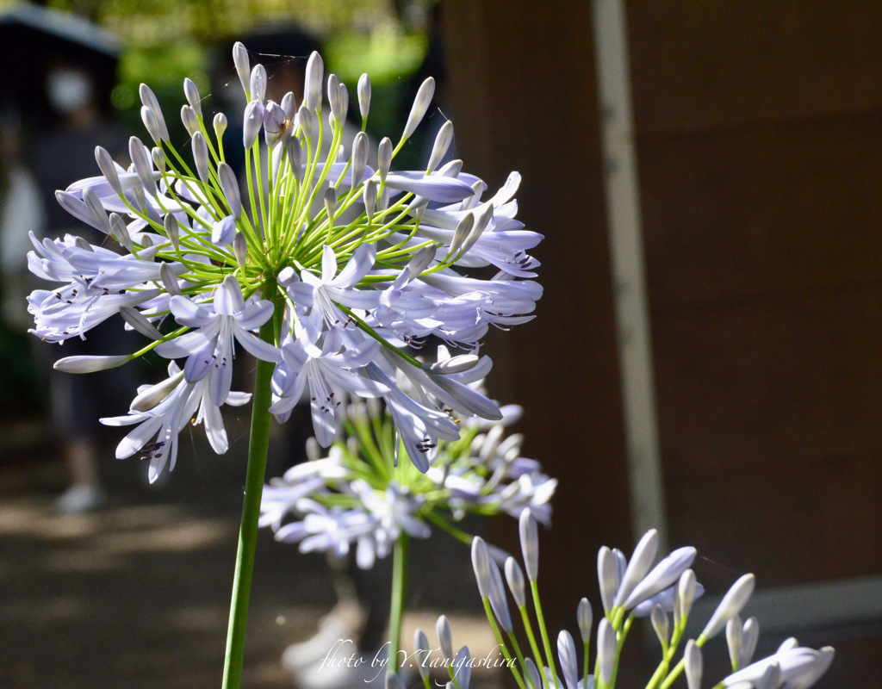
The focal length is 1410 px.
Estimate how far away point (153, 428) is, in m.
0.55
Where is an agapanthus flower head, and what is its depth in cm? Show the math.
Position in the image: (293, 262)
Edges: (35, 241), (540, 290)
Span in the image = √((540 − 35)² + (290 − 241)²) = 507 px
True span ≈ 19.3 cm
Depth = focal length × true span ÷ span in the image = 1410 × 19.3 ÷ 507 = 53.7 cm
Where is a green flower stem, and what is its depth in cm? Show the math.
Position in the image: (398, 598)
Edges: (391, 671), (403, 533)
Span in the image = √((403 − 391)² + (671 − 533)²) = 139 px
True span ≈ 7.3 cm
Depth = focal length × true span ÷ span in the image = 1410 × 7.3 ÷ 139 = 74.1 cm
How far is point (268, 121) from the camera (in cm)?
54.0
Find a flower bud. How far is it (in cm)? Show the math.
Position in the image: (89, 363)
Edges: (52, 367), (127, 360)
Span in the image = √((127 − 52)² + (367 − 360)²) = 75 px
True span ≈ 2.8 cm
Depth = focal length × true span ÷ span in the image = 1410 × 2.8 ÷ 75 = 52.6 cm
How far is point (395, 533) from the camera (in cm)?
74.7
